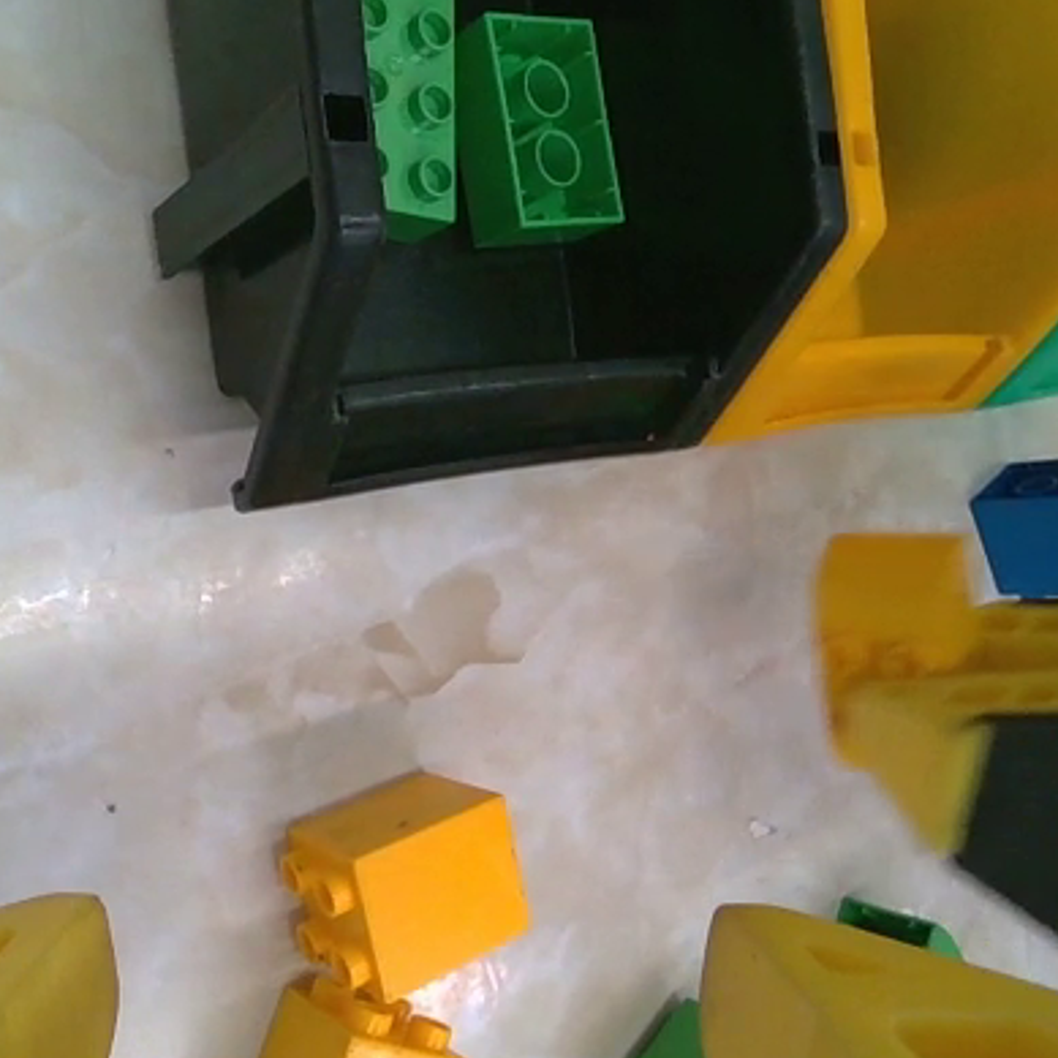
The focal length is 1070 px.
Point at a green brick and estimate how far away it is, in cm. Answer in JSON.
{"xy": [537, 134], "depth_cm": 25.1}
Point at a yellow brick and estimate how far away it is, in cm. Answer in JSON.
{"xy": [403, 874], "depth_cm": 21.8}
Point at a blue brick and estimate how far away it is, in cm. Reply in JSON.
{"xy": [1051, 526], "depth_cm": 36.2}
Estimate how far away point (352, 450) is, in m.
0.208
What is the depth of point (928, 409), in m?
0.312
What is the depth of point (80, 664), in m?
0.216
